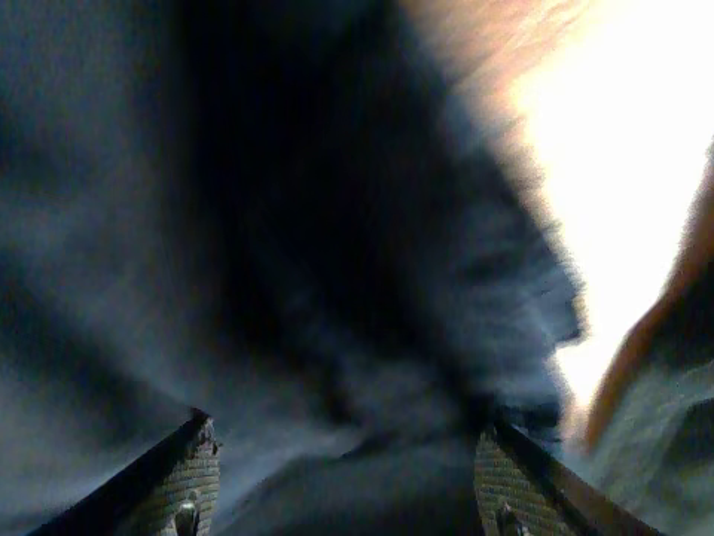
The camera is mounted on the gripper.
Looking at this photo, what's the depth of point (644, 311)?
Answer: Point (644, 311) is at a depth of 10.0 centimetres.
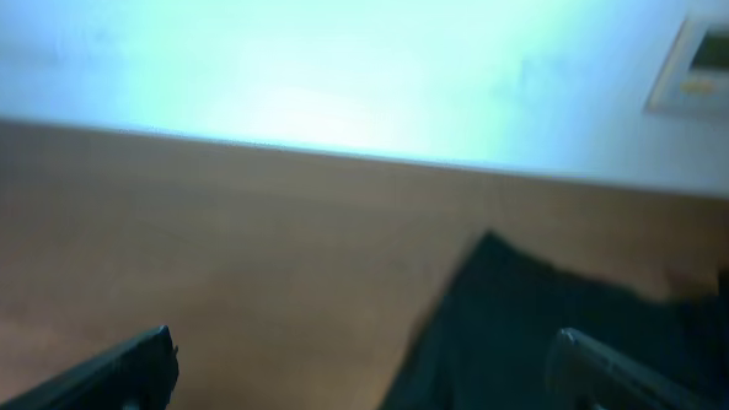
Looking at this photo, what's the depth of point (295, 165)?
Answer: Point (295, 165) is at a depth of 67.6 centimetres.
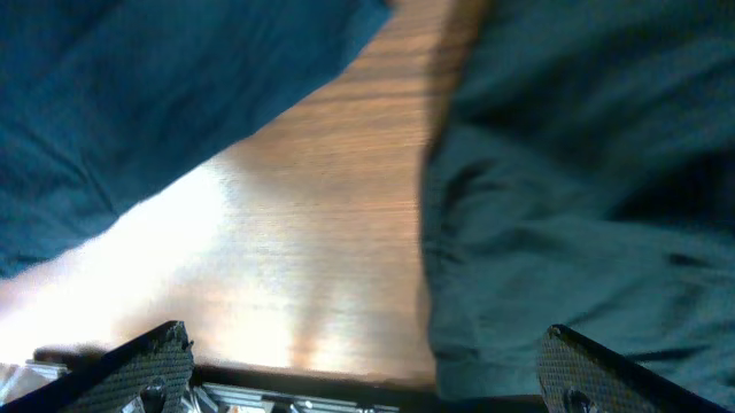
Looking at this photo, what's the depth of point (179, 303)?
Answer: Point (179, 303) is at a depth of 38.1 centimetres.
